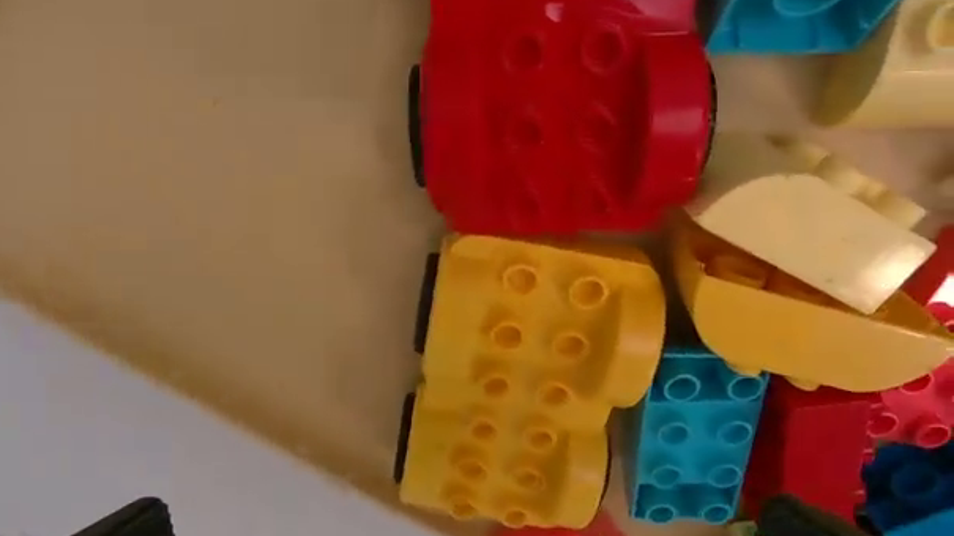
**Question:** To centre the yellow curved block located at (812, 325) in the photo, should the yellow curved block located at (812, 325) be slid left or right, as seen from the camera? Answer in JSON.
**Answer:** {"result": "left"}

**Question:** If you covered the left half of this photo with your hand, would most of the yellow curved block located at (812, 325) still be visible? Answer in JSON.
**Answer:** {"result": "yes"}

